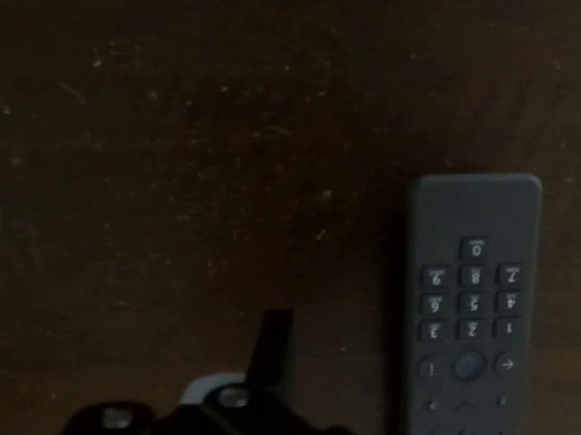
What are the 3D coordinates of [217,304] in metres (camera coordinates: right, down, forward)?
(-0.026, 0.032, 0.237)

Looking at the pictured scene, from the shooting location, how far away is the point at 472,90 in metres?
0.232

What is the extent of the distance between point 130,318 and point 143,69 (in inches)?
3.44

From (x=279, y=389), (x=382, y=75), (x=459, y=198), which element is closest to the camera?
(x=279, y=389)

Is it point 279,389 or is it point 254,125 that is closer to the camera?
point 279,389

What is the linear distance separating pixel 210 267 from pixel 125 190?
0.129 feet

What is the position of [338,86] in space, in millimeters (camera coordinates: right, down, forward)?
(17, -46, 230)

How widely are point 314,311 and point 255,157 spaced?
6.1 cm

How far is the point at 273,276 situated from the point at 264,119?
57 mm

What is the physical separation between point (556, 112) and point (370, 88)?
0.070 meters

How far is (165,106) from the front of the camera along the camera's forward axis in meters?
0.229

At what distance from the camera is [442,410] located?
0.724ft

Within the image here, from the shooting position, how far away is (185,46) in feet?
0.742

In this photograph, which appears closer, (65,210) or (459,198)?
(459,198)

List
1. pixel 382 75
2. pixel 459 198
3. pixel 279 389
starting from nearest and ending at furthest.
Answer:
pixel 279 389
pixel 459 198
pixel 382 75

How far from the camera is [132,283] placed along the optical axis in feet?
0.772

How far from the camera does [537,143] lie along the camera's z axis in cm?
23.6

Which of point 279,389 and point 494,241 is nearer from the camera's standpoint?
point 279,389

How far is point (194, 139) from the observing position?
0.756 feet

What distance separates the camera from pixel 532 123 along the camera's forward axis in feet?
0.771

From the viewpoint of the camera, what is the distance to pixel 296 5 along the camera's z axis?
226mm

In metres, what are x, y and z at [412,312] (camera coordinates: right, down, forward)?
(0.041, 0.032, 0.214)

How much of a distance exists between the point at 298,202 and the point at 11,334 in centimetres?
11.1
